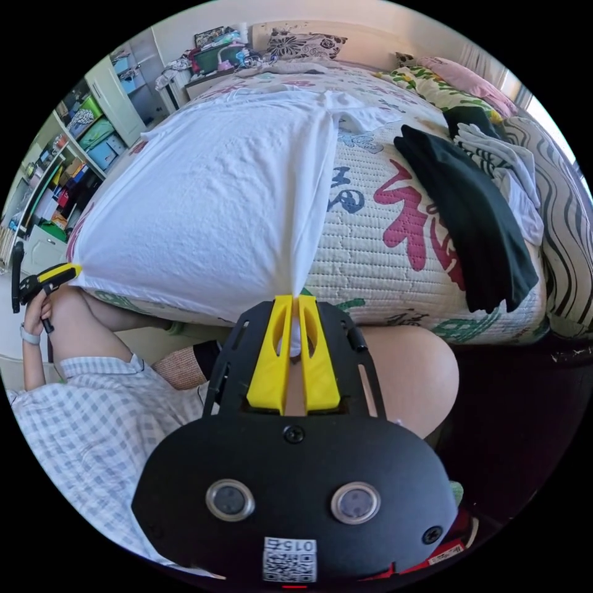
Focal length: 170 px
From the lens, the spot at (x=148, y=291) is about 22 cm away.
The real-world distance between the spot at (x=348, y=252) and the spot at (x=258, y=273) is approximately 10 cm.
The distance between the lens and the spot at (x=348, y=252) is 17 cm.
Looking through the camera, the spot at (x=186, y=293) is about 21 cm away.
The depth at the spot at (x=231, y=357) is 7 cm.
The spot at (x=152, y=241) appears at a camera distance of 18 cm.
The range from the camera to the spot at (x=258, y=273) is 18 cm.
